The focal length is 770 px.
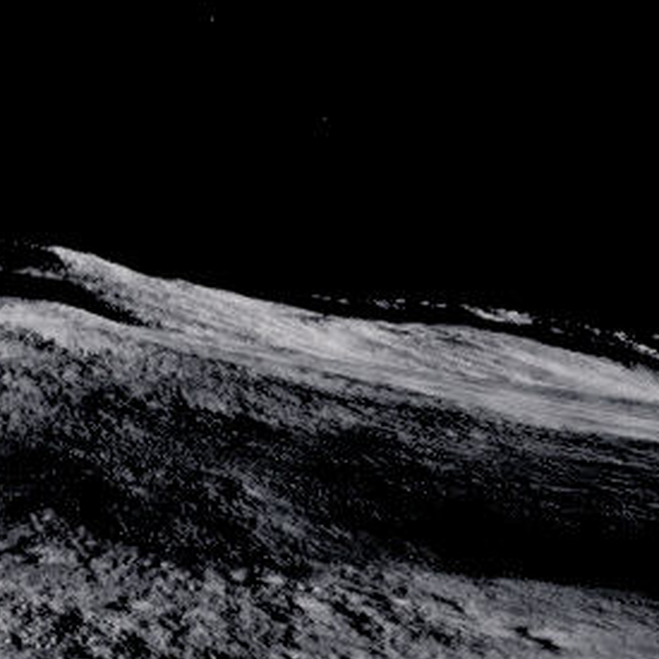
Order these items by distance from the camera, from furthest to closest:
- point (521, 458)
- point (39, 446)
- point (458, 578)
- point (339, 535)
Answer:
point (521, 458) → point (39, 446) → point (339, 535) → point (458, 578)

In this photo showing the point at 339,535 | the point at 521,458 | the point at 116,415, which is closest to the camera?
the point at 339,535

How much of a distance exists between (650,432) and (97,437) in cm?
5572

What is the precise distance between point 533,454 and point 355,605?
33.8 meters

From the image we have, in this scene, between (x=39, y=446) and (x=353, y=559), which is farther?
(x=39, y=446)

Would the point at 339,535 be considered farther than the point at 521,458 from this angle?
No

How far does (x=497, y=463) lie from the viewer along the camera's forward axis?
5218cm

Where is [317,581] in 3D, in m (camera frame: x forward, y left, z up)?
(28.39, 0.70, -9.10)

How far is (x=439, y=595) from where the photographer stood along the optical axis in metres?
27.7

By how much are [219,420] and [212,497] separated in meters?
20.8

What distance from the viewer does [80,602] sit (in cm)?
2229

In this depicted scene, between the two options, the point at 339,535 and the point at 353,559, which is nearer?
the point at 353,559

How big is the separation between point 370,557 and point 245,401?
38.6 metres

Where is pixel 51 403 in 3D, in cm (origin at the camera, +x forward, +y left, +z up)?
(5839, 2240, -617)

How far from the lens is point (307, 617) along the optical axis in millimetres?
23200

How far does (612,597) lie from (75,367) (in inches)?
2211

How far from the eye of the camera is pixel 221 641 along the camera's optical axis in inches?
775

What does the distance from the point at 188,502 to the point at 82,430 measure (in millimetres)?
17246

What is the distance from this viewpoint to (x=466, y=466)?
167 ft

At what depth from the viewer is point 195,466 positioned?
46.6 meters

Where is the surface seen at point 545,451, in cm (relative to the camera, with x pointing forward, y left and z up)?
(5818, -1407, -855)

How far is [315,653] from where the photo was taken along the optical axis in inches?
762

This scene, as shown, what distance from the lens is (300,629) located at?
71.3ft
